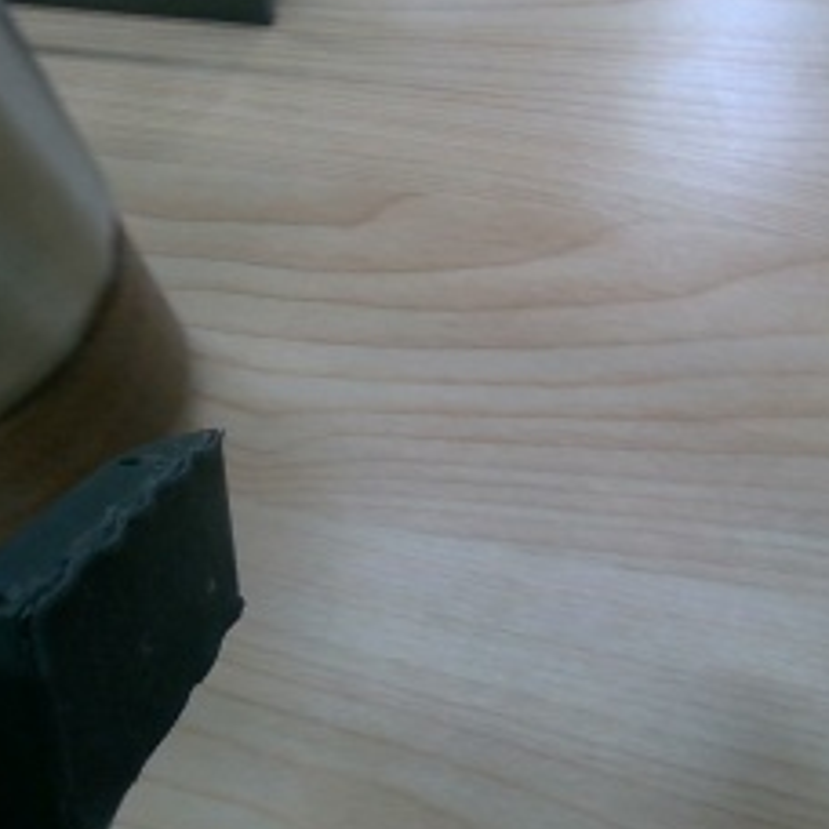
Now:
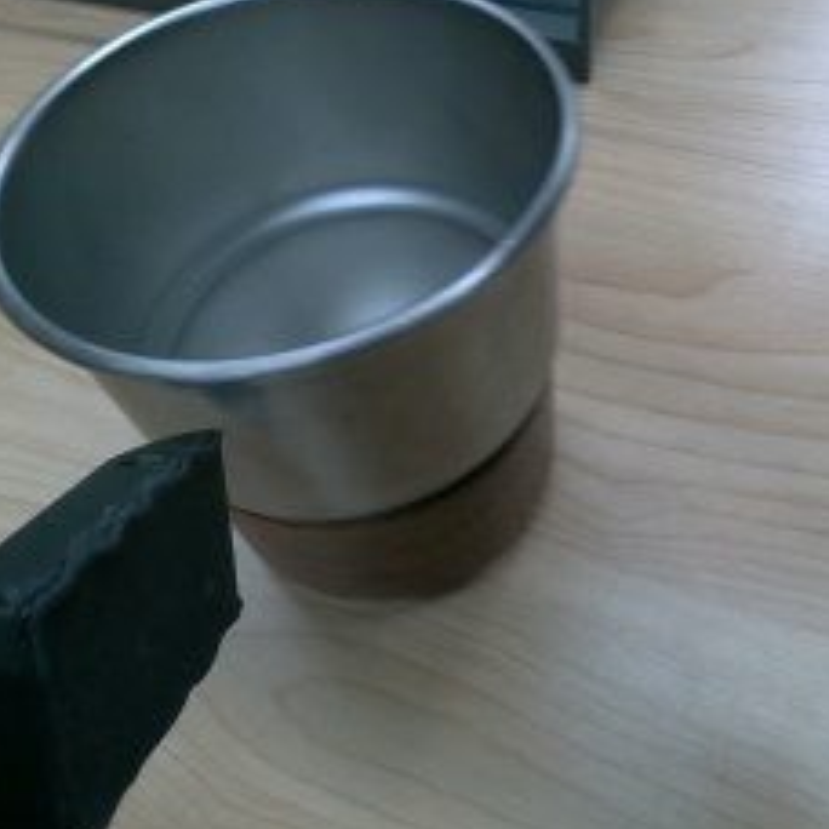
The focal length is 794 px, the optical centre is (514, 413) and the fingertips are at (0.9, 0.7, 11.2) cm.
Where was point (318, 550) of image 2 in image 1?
out of view
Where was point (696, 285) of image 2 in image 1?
[365, 212]
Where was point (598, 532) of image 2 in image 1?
[244, 468]
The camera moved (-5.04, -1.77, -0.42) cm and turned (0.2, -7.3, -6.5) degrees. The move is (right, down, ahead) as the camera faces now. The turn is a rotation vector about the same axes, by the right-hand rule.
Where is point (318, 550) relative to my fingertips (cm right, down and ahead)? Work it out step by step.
In image 1: out of view, so can't triangulate
Depth by eye ~ 13.0 cm
Right of the camera = (x - centre x) * depth / focal length = (318 - 514) * 13.0 / 794 = -3.2 cm
Down from the camera = (y - centre y) * depth / focal length = (550 - 413) * 13.0 / 794 = 2.2 cm
From the fingertips = (right, down, depth) - fingertips = (-3.2, 2.2, 13.0) - (0.9, 0.7, 11.2) = (-4.1, 1.5, 1.8) cm
Would closing now pinch that exact spot? no
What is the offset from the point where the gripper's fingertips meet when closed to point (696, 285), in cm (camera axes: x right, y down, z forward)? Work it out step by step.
In image 1: (365, 212)
Lens distortion: small
Corrected for the turn = (365, 212) rotated by (-0.2, 7.3, 6.5) degrees = (491, 208)
Disparity in x = 491 - 696 = -205 px
Pixels from centre = 491 - 514 = -23 px
Depth = (focal length * move right - pixels from centre * move ahead) / disparity = (794 * (-5.04) - (-23) * (-0.42)) / (-205) = (-4001.76 - 9.66) / (-205) = -4011.42 / (-205) = 19.6 cm
Right of the camera = (x - centre x) * depth / focal length = (696 - 514) * 19.6 / 794 = 4.5 cm
Down from the camera = (y - centre y) * depth / focal length = (285 - 413) * 19.6 / 794 = -3.2 cm
From the fingertips = (right, down, depth) - fingertips = (4.5, -3.2, 19.6) - (0.9, 0.7, 11.2) = (3.6, -3.9, 8.4) cm
Would closing now pinch that exact spot? no
